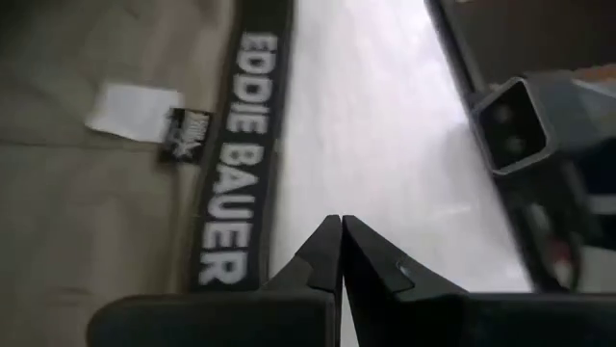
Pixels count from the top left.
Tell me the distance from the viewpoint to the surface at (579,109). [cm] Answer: 14.5
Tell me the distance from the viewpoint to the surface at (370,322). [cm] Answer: 7.1
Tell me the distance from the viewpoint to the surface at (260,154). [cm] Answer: 16.4
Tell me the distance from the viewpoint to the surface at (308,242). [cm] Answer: 8.3
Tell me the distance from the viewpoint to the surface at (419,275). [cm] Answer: 6.5
